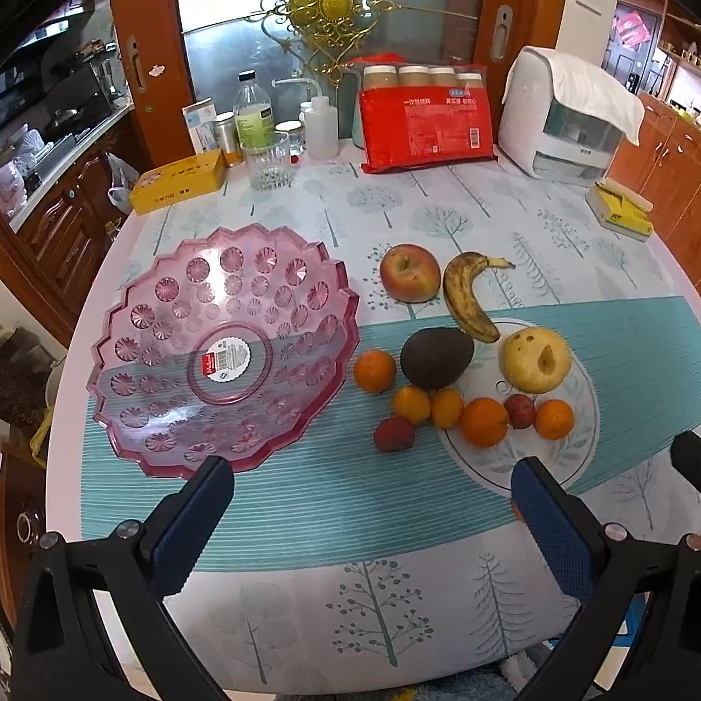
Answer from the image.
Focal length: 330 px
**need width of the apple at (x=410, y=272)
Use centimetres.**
My estimate is 6.5 cm.

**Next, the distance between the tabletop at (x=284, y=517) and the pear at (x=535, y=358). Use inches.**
Around 10.6 in.

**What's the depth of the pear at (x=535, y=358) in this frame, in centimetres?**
It's roughly 28.4 cm from the lens.

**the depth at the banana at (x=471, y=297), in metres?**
Around 0.343 m.

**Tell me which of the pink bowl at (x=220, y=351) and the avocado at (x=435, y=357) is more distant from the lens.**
The pink bowl is more distant.

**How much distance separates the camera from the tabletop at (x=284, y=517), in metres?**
The depth is 0.259 m.

